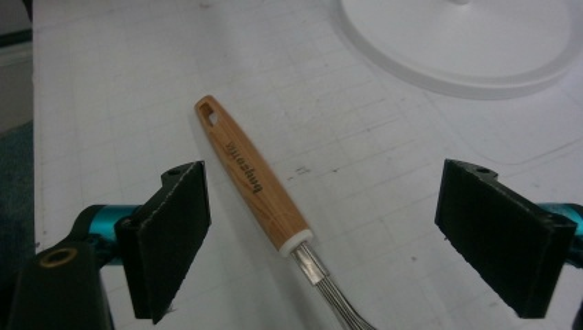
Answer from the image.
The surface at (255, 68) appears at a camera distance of 9.3 inches.
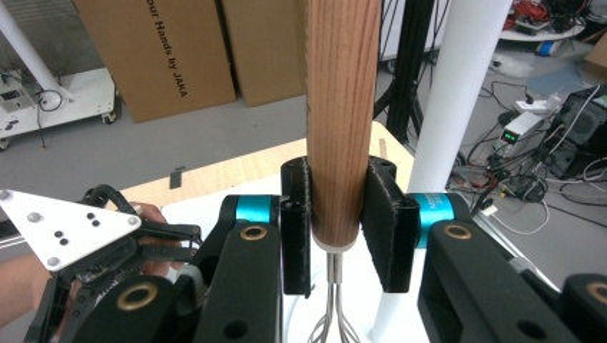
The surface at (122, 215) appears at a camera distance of 9.1 inches.
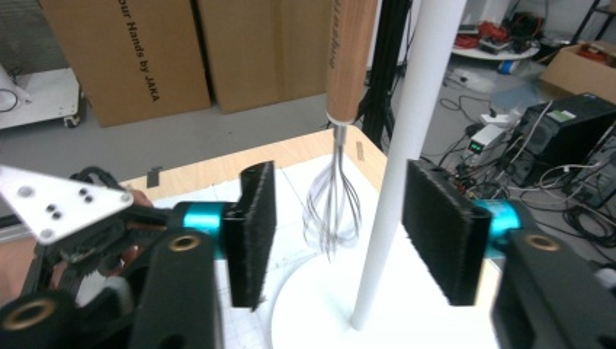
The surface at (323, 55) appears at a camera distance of 79.9 inches.
